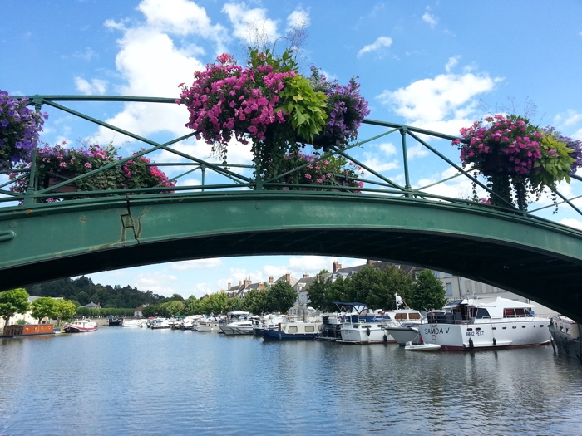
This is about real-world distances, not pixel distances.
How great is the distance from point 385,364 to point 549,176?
79.6 feet

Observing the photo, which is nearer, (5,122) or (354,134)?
(5,122)

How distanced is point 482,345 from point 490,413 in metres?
21.0

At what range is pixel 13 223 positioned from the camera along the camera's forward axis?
6.12m

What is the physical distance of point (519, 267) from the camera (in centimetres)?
1246

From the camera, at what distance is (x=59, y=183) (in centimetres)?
703

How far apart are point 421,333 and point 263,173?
36.3m

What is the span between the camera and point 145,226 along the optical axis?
22.1 feet

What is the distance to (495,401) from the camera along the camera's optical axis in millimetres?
20000

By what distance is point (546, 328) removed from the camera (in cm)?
4041

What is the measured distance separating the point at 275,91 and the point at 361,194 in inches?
90.7

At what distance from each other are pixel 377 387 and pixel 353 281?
40.4 m

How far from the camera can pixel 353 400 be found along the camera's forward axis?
2089 cm

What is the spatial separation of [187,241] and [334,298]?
61.2 m

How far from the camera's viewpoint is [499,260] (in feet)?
38.4

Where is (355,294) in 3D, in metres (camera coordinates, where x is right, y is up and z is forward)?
(8.49, -10.08, 63.50)

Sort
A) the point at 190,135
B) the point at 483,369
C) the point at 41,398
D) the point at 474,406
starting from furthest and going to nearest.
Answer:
1. the point at 483,369
2. the point at 41,398
3. the point at 474,406
4. the point at 190,135

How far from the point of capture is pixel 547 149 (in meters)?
10.0

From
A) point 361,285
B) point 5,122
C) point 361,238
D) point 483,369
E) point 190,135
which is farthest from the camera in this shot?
point 361,285

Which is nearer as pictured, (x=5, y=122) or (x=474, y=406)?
(x=5, y=122)

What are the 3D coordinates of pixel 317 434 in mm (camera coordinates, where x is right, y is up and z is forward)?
(858, -7106, 15781)

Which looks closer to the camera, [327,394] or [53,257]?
[53,257]

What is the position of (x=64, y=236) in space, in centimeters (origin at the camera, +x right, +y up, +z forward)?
(-298, -24, 633)
